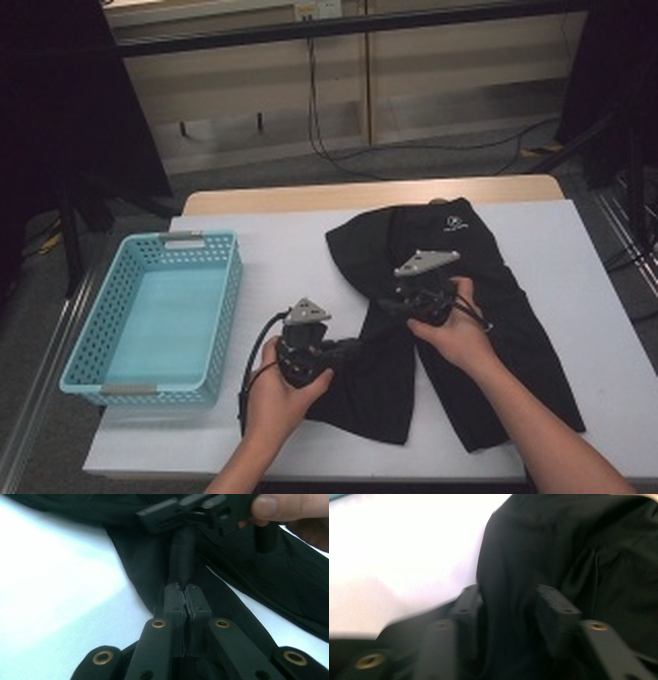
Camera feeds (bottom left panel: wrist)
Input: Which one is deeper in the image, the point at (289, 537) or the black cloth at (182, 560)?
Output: the point at (289, 537)
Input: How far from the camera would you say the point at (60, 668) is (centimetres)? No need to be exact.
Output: 11 centimetres
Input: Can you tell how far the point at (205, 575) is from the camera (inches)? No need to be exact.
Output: 8 inches
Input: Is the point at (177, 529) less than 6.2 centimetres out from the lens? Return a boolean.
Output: false
